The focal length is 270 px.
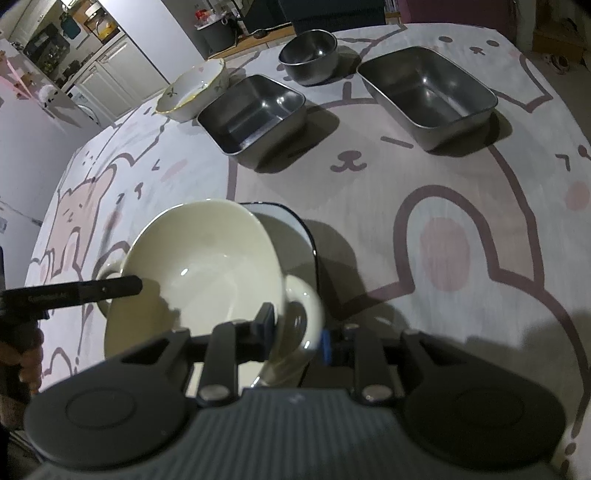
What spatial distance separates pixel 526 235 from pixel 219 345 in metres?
0.240

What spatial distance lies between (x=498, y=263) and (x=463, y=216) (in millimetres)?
50

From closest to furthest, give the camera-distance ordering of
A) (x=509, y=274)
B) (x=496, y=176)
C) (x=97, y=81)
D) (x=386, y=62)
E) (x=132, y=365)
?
(x=132, y=365)
(x=509, y=274)
(x=496, y=176)
(x=386, y=62)
(x=97, y=81)

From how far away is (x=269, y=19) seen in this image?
4.680ft

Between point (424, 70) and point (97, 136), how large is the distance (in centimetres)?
83.5

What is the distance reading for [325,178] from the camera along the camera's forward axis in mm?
259

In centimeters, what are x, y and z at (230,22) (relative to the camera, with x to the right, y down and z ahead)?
(-48.6, -172.2, 148.8)

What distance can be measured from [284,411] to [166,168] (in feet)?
1.316

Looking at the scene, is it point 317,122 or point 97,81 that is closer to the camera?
point 317,122

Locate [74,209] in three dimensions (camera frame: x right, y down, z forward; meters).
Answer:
(-0.504, -0.096, 0.473)

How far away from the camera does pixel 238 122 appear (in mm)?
339

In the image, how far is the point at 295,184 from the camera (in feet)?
0.883

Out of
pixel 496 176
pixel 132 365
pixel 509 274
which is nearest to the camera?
pixel 132 365

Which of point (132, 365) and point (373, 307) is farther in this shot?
point (373, 307)

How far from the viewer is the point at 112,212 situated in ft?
1.269

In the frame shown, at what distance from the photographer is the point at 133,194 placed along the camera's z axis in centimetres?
37.9

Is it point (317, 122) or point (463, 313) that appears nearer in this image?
point (463, 313)

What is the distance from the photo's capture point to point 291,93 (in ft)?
0.881

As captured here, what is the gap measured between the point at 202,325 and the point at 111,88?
2.788 m

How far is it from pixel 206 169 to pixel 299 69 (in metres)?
0.177

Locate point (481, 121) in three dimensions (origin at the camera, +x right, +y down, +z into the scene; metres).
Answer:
(0.175, -0.122, 0.193)

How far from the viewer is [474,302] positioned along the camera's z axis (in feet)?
0.564

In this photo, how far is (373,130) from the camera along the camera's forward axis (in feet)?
0.862
